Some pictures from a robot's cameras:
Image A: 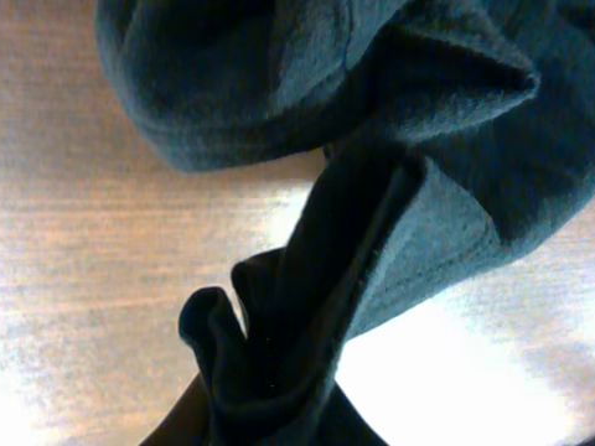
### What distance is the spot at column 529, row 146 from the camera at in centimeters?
16.8 centimeters

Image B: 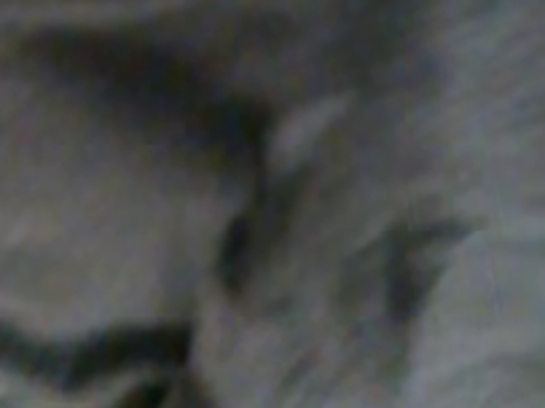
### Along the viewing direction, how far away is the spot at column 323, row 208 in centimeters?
13.4 centimeters

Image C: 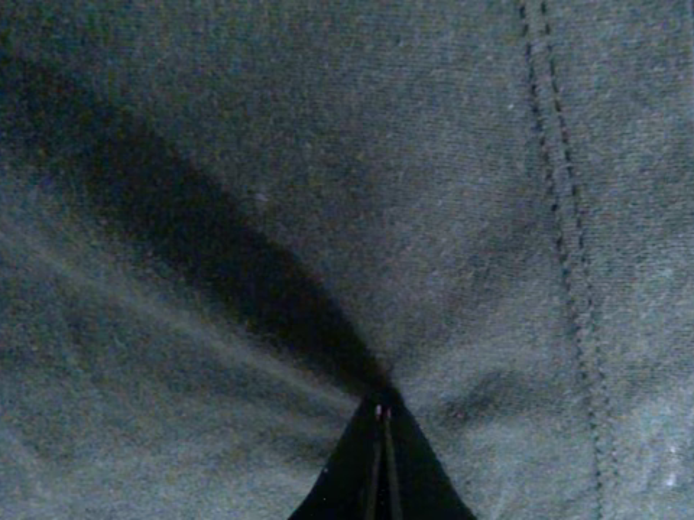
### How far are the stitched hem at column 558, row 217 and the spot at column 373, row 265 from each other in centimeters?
3.4 centimeters

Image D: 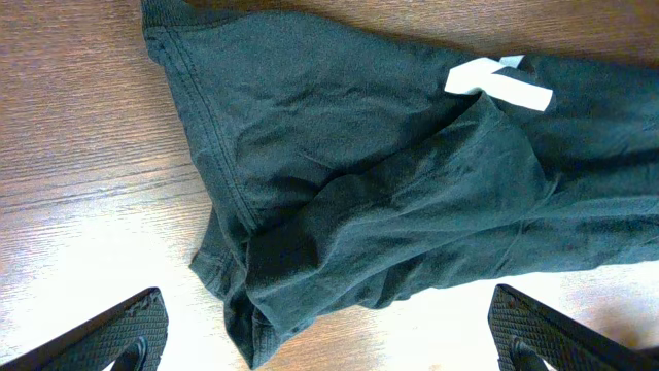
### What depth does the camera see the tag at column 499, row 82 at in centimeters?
21.1 centimeters

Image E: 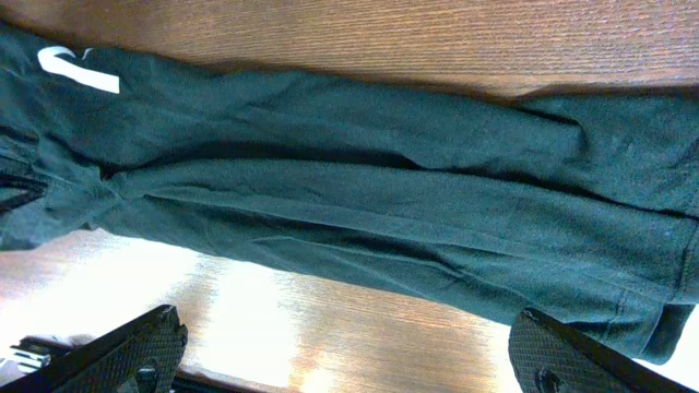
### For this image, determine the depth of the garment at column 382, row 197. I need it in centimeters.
27.1 centimeters

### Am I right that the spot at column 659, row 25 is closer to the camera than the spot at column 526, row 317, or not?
nope

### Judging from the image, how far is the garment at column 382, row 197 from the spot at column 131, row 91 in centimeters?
24.6 centimeters

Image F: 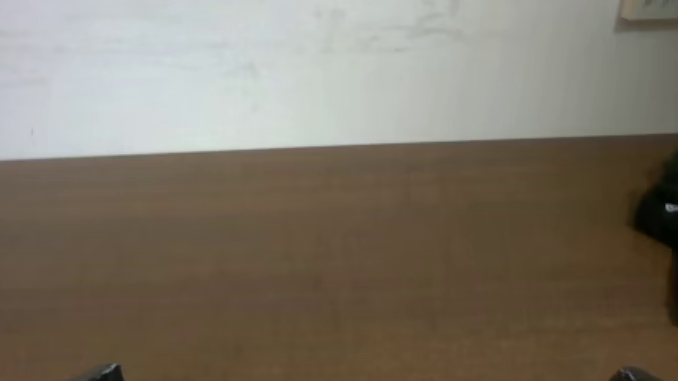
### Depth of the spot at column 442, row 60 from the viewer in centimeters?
58.5 centimeters

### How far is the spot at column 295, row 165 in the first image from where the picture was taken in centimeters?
14.4 centimeters

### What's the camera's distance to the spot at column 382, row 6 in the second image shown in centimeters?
11.7 centimeters

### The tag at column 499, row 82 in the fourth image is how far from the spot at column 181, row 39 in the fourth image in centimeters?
18.9 centimeters

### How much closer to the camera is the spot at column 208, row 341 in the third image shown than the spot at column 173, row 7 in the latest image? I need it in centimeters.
45.7 centimeters

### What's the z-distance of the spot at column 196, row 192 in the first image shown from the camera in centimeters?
13.6 centimeters

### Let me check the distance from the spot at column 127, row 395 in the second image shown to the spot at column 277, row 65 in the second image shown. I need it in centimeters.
7.2 centimeters

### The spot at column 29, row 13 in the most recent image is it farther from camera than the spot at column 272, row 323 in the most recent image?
yep

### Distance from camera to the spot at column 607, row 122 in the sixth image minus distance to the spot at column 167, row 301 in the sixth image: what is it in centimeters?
23.5 centimeters

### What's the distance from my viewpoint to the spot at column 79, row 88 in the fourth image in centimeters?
18.7 centimeters

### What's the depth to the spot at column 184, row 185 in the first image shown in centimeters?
13.3 centimeters

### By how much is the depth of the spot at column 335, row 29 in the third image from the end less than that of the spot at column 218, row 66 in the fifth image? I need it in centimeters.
10.2 centimeters

